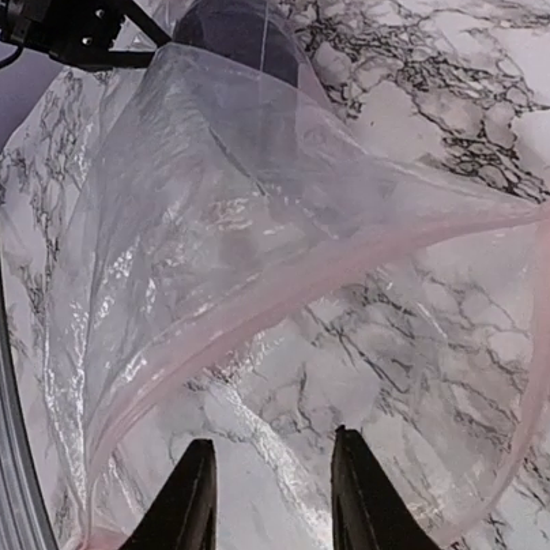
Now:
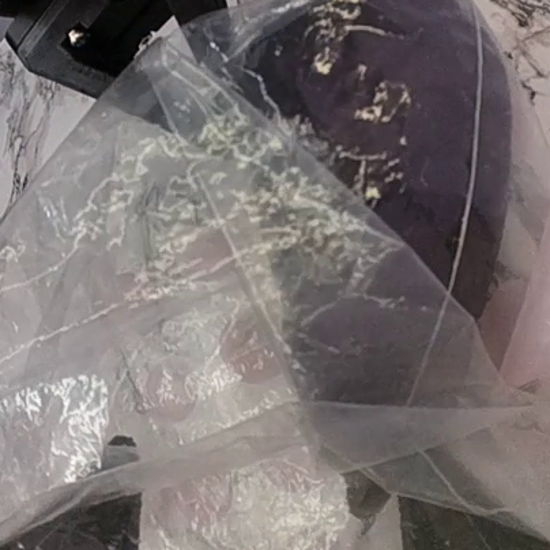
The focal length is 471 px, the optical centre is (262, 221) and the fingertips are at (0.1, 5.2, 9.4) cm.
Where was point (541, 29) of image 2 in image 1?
[365, 60]
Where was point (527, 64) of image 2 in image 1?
[356, 86]
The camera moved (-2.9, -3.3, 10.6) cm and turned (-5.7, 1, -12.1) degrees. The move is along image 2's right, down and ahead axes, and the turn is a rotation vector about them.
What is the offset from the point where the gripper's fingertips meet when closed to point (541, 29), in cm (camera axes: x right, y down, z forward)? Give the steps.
Match in image 1: (365, 60)
Lens distortion: too large to triangulate
Estimated depth ~ 14.9 cm
Right of the camera ~ 10.8 cm
Down from the camera ~ -7.4 cm
Offset = (right, down, depth) - fingertips = (10.8, -7.4, 14.9) - (0.1, 5.2, 9.4) = (10.7, -12.6, 5.5) cm
Would the fingertips close on that exact spot? no
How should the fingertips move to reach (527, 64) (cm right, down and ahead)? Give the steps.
Match in image 1: (356, 86)
Lens distortion: too large to triangulate
Estimated depth ~ 14.7 cm
Right of the camera ~ 9.7 cm
Down from the camera ~ -5.7 cm
Offset = (right, down, depth) - fingertips = (9.7, -5.7, 14.7) - (0.1, 5.2, 9.4) = (9.6, -10.9, 5.3) cm
Would the fingertips close on that exact spot? no
